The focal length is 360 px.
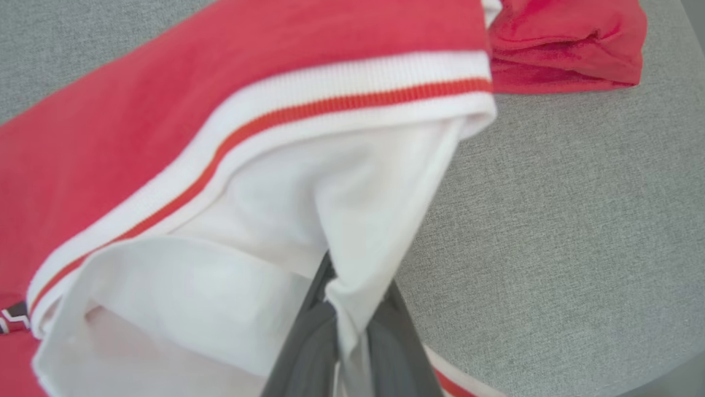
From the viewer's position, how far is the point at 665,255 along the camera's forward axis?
18.9 centimetres

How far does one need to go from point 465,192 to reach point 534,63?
0.072 metres

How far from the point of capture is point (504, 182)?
189 mm

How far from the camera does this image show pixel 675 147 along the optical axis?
0.198 m

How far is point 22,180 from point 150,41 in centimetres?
9.3

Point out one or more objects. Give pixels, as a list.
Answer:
- garment [118,138]

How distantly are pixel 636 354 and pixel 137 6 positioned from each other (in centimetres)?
33.0

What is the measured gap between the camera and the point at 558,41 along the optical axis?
0.172 metres

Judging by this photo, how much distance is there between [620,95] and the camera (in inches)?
7.85

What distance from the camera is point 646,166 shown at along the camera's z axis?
0.195m

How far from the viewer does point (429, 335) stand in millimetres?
183

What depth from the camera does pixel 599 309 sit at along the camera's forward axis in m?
0.183

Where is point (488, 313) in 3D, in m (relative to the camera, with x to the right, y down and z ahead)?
(0.071, 0.061, 0.183)

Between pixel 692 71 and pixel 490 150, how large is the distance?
0.470 feet

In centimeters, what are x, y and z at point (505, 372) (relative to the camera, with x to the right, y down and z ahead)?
(8.0, 9.1, 17.9)
